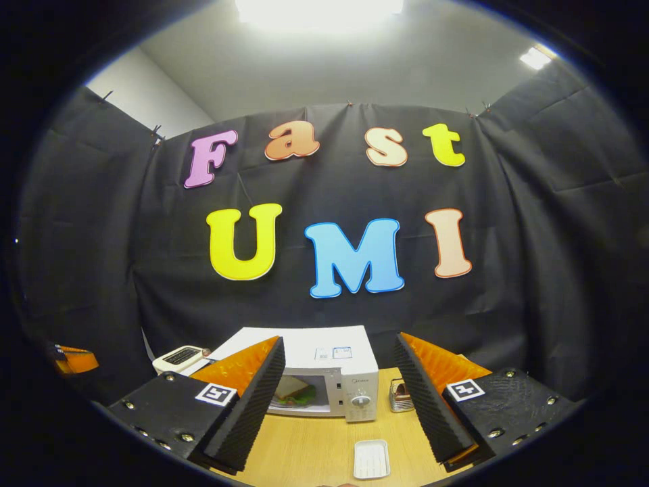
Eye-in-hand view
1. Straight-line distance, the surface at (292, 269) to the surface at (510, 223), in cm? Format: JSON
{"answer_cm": 95.1}
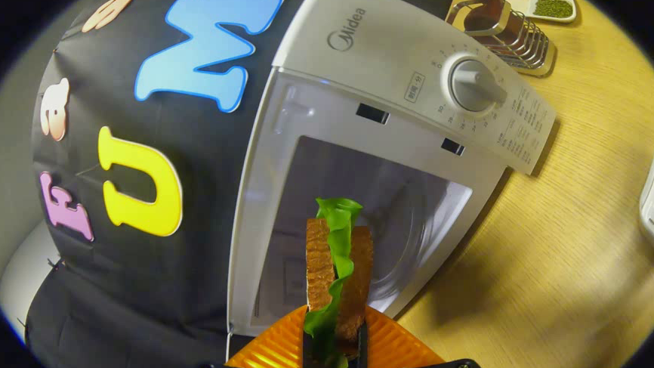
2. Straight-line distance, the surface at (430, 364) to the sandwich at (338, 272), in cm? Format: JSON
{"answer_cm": 6.7}
